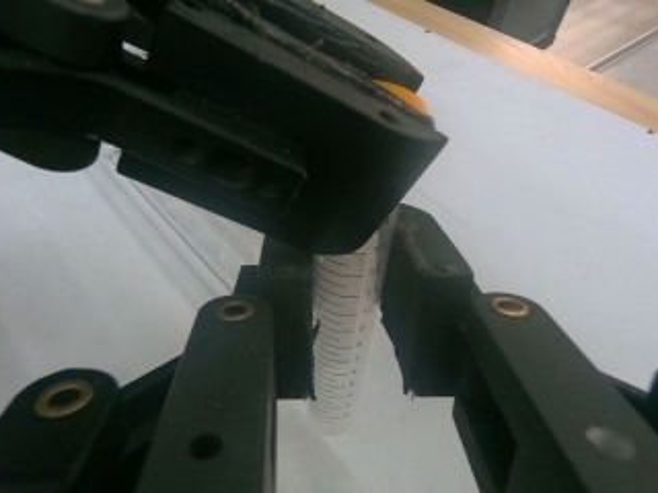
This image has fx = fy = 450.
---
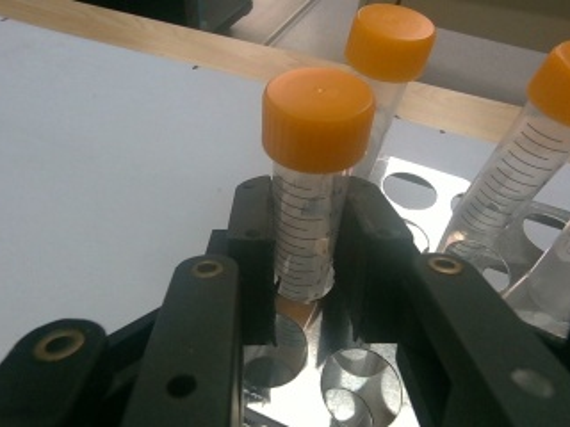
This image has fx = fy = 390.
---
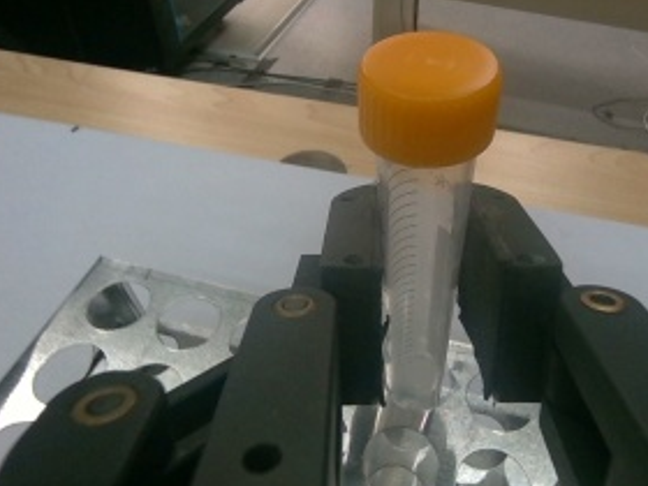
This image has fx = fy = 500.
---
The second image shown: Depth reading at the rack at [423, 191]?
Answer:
Estimated at 13.3 cm.
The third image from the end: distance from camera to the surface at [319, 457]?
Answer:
Close to 16.3 cm.
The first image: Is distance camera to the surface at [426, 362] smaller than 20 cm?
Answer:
Yes.
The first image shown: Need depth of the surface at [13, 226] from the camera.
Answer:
Approximately 22.2 cm.
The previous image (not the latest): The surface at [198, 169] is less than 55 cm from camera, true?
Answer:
Yes.
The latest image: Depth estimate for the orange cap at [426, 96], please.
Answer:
Looks like 5.6 cm.
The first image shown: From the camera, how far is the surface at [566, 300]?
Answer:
The camera is 21.8 cm from the surface at [566, 300].
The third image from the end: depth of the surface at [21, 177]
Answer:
About 24.6 cm.
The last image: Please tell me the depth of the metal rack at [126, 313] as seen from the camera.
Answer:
The depth is 15.8 cm.
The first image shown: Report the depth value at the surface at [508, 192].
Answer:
It's roughly 26.8 cm from the lens.
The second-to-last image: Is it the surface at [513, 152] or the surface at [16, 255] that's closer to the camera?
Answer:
I'd say the surface at [513, 152].
